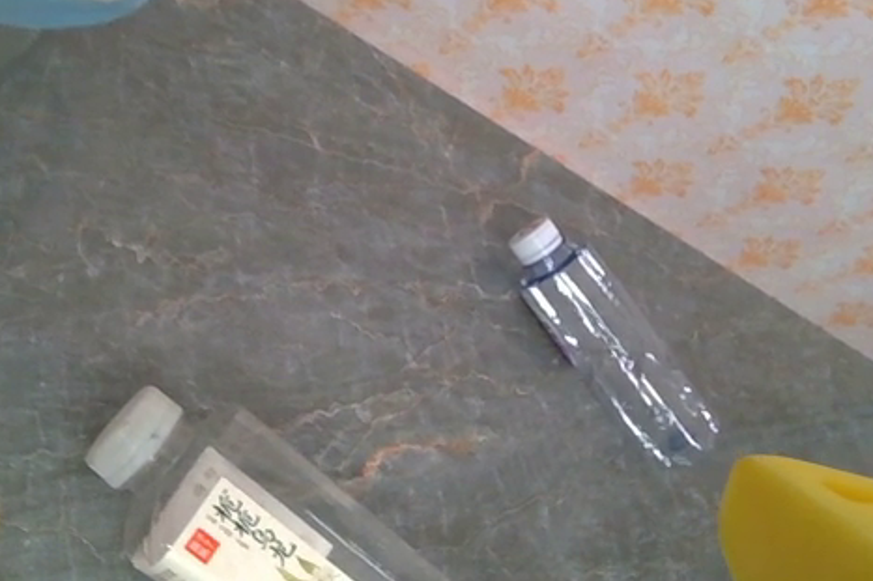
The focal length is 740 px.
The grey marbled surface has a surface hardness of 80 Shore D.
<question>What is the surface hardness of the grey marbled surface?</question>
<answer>80 Shore D</answer>
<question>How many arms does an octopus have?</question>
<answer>Eight arms</answer>
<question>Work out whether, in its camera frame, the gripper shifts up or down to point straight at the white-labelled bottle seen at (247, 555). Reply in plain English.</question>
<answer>Shift down, then it points at the white-labelled bottle seen at (247, 555).</answer>
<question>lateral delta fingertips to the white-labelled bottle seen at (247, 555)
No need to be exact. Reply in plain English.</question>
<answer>Estimate: 4 centimetres to the left.</answer>
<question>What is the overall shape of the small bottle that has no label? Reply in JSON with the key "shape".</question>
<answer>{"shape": "cylindrical"}</answer>
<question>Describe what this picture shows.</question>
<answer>Two clear plastic bottles with white caps lie on a grey marbled surface, with a smooth yellow object at the right edge and an orange-patterned covering in the upper right corner.</answer>
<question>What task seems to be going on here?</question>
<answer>It may be picking up empty plastic bottles, though no action is clearly visible.</answer>
